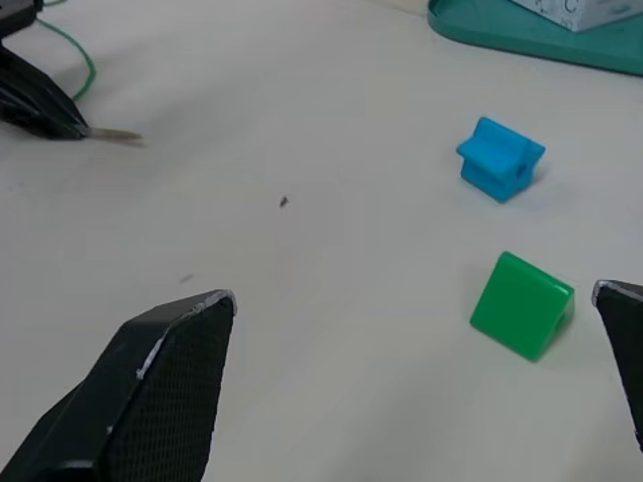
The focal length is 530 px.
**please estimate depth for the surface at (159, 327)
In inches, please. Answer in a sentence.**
The surface at (159, 327) sits 3.0 in from the camera.

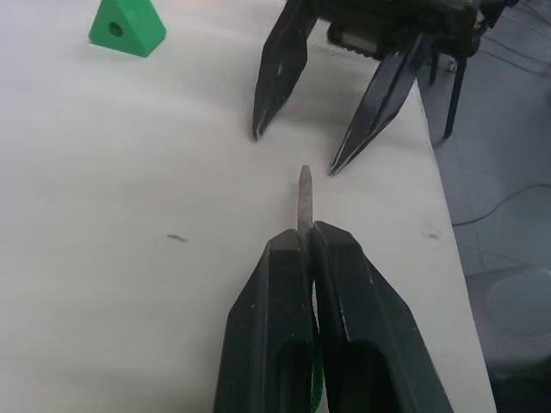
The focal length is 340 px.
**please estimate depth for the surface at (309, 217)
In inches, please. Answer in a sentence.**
The surface at (309, 217) sits 4.7 in from the camera.

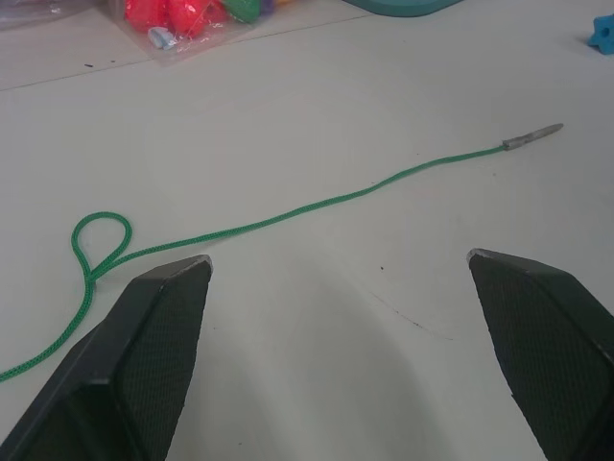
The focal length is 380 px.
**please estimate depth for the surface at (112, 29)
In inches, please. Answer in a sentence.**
The surface at (112, 29) sits 12.6 in from the camera.

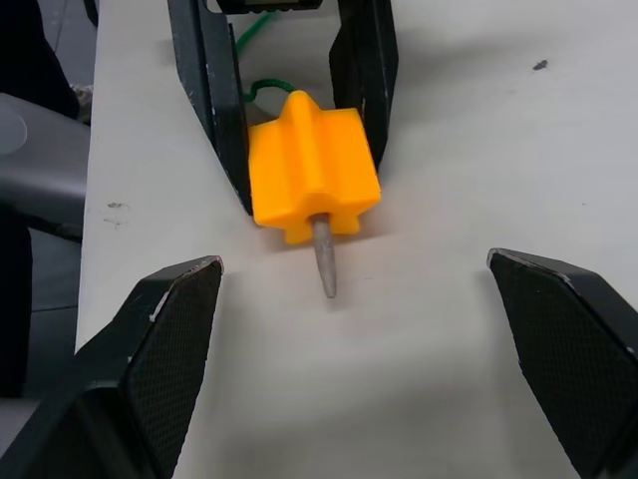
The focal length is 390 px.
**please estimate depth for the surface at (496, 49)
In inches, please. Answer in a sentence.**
The surface at (496, 49) sits 5.7 in from the camera.

